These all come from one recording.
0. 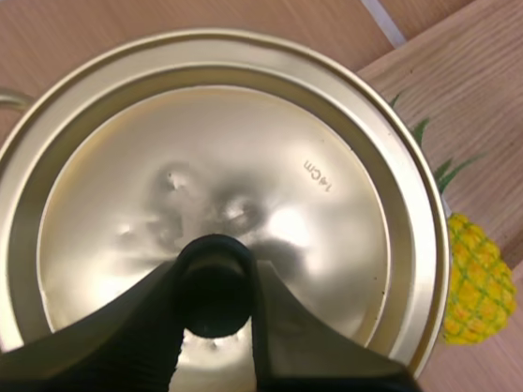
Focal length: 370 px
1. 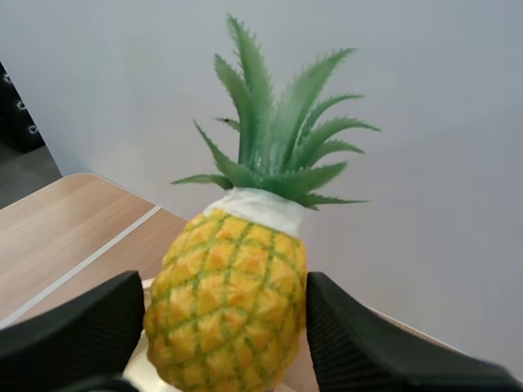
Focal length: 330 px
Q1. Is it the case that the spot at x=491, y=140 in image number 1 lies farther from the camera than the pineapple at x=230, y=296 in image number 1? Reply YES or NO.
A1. YES

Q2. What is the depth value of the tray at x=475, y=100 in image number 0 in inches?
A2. I'd say 10.0 inches.

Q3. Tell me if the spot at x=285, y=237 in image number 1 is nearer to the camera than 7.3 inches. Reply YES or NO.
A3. YES

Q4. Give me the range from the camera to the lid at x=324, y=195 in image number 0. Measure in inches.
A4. 5.7 inches, roughly.

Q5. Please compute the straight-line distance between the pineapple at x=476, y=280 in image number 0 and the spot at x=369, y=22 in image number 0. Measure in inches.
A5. It's about 7.2 inches.

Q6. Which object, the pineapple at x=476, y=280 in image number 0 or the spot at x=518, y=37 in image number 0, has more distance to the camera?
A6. It's the spot at x=518, y=37 in image number 0.

